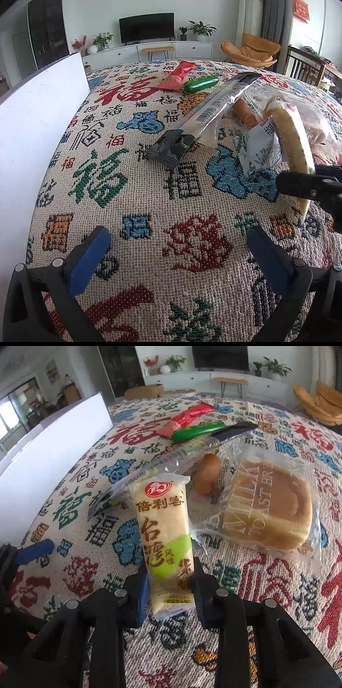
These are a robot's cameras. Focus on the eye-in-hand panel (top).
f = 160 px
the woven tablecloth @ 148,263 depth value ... 9.6 centimeters
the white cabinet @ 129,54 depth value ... 204.7 centimeters
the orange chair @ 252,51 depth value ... 152.7 centimeters
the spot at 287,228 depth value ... 10.3 centimeters
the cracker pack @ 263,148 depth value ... 12.4 centimeters
